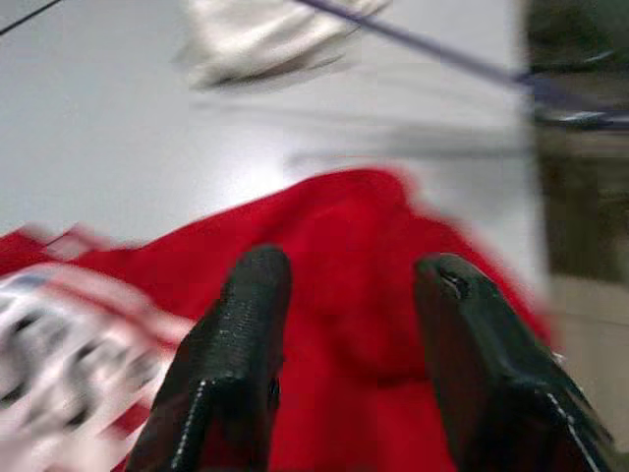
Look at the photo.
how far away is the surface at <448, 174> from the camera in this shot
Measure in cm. 25.6
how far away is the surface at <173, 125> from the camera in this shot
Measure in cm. 34.3
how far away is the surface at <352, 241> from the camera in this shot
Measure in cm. 19.1
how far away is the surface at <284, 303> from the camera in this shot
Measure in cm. 8.0
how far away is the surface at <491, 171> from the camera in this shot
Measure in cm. 25.3
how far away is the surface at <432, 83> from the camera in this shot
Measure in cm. 33.0
